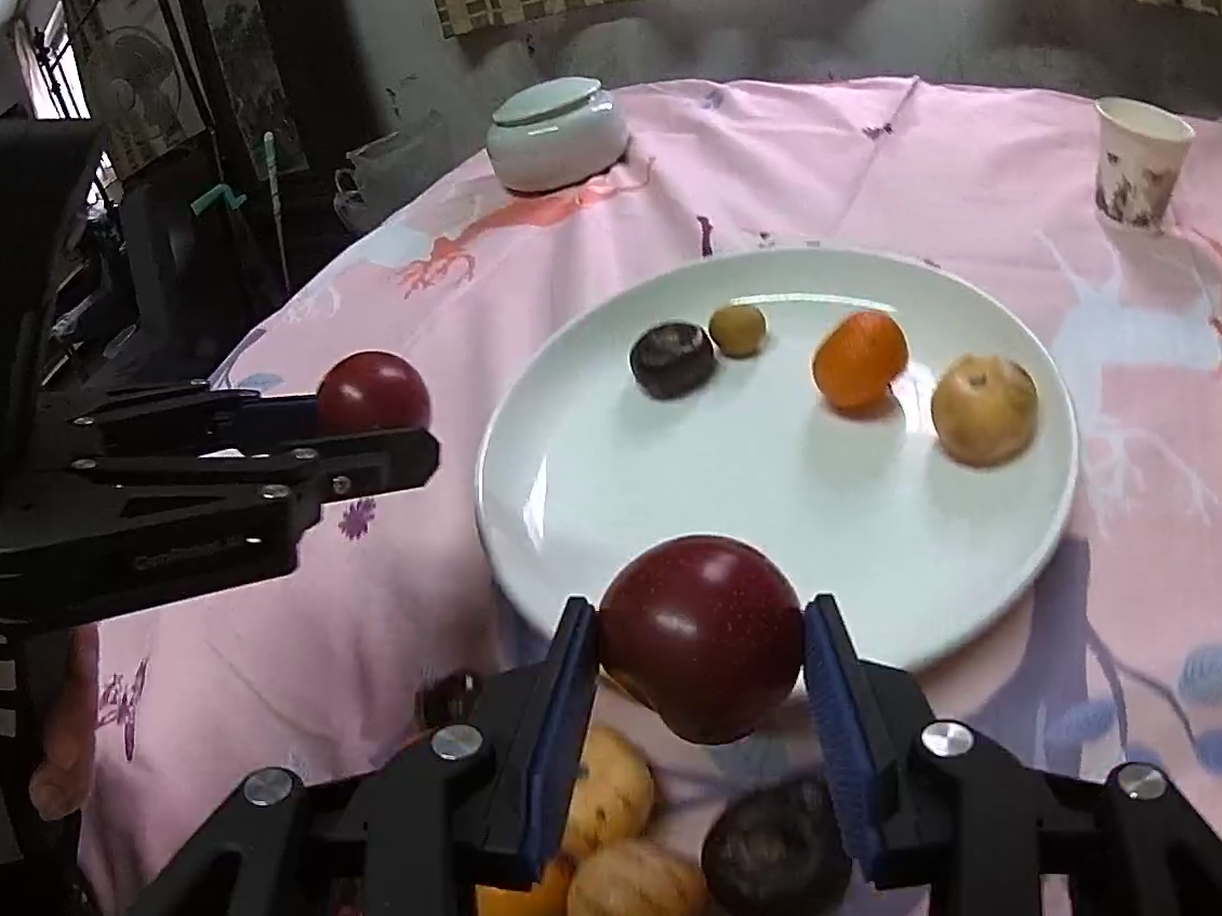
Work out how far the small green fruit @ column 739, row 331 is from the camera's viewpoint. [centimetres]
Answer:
33.2 cm.
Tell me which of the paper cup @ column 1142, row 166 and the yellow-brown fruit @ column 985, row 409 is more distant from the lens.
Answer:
The paper cup.
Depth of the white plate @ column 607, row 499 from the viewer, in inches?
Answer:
11.5 in.
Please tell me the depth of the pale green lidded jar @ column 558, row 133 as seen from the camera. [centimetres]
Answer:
54.2 cm.
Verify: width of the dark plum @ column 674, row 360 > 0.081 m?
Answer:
No.
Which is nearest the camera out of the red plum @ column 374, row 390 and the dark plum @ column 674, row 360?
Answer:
The red plum.
